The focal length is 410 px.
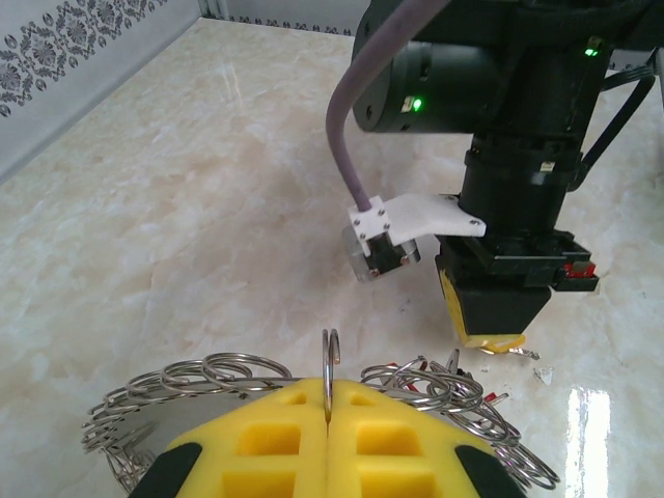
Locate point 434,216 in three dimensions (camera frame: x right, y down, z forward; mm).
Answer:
(63, -21, 234)

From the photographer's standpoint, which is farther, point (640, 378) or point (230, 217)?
point (230, 217)

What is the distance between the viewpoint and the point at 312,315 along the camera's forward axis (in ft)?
1.141

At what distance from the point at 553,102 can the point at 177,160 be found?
16.04 inches

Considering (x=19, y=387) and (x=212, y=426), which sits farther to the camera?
(x=19, y=387)

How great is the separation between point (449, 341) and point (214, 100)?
1.451ft

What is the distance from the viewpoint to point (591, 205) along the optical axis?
0.398 m

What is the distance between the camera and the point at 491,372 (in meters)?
0.307

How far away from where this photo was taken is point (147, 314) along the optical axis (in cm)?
35.9

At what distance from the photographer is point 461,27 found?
16.8 centimetres

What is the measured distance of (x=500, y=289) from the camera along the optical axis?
242 mm

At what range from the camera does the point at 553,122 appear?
20.0 centimetres

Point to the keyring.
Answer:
[224, 371]

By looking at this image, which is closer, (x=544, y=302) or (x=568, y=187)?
(x=568, y=187)

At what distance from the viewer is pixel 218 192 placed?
0.447 m

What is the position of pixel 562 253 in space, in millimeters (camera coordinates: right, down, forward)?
(127, 1, 216)

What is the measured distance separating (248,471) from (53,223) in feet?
1.552

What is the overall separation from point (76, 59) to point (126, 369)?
1.559 feet
